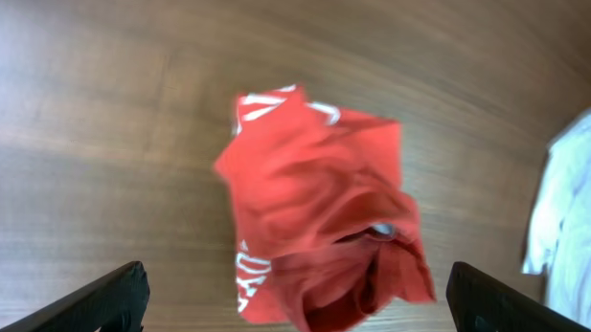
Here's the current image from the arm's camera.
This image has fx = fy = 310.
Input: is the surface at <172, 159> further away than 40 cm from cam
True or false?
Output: false
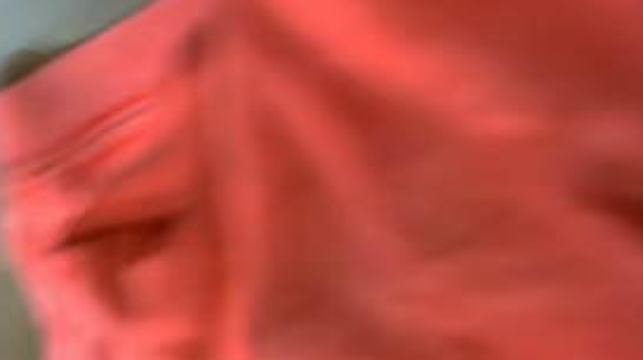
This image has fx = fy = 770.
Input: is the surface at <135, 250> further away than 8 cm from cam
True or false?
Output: true
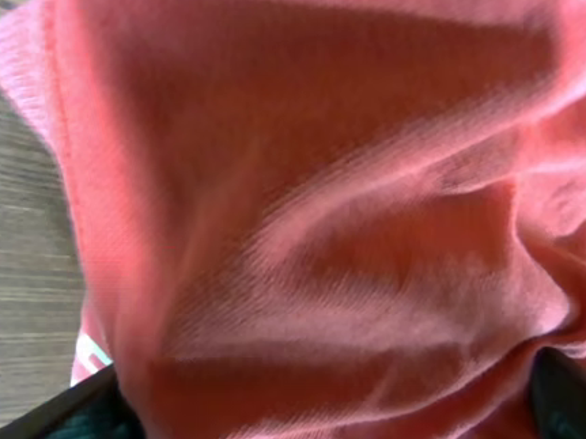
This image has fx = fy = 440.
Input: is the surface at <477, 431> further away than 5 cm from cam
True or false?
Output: true
